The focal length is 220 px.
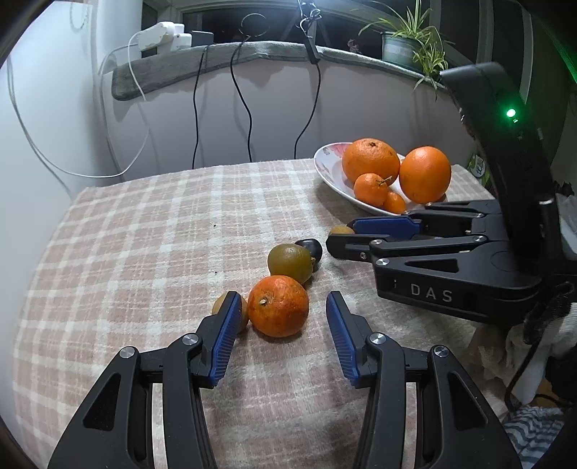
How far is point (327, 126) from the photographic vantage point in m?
0.470

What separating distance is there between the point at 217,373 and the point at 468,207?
175 millimetres

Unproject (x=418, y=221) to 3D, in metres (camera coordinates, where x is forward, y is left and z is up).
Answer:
(0.142, -0.098, 0.014)

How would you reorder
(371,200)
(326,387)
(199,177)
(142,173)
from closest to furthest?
(326,387) → (371,200) → (199,177) → (142,173)

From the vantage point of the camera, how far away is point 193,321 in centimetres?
14.0

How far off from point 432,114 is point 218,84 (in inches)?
23.19

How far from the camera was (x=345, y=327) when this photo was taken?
0.284 ft

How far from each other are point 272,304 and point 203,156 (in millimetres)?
441

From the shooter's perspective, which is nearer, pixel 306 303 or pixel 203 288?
pixel 306 303

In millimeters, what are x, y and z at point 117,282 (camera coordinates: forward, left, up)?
(153, 147, -37)

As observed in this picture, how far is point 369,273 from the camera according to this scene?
18.1 centimetres

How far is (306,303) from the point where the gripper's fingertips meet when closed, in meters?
0.014

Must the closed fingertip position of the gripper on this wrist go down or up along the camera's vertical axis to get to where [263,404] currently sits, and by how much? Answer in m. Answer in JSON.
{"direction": "down", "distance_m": 0.062}

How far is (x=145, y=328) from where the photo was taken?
130mm

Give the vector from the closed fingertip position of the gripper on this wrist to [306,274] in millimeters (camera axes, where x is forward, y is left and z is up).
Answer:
(23, -15, 11)

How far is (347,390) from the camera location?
0.364ft

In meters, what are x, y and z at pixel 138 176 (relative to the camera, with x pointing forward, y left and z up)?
(0.432, 0.350, 0.153)

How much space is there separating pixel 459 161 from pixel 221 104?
2.783 ft

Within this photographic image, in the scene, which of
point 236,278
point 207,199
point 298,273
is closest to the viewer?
point 298,273

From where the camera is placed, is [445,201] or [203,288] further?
[445,201]

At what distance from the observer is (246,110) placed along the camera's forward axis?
40.3 cm

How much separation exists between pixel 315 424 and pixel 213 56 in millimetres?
519

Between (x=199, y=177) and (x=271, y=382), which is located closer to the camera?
(x=271, y=382)

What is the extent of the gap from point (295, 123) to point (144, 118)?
0.336 meters

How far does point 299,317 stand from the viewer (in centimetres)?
12.5

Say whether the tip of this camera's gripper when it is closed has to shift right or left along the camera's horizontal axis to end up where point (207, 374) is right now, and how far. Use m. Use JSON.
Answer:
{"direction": "left", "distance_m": 0.026}

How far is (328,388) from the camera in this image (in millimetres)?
113
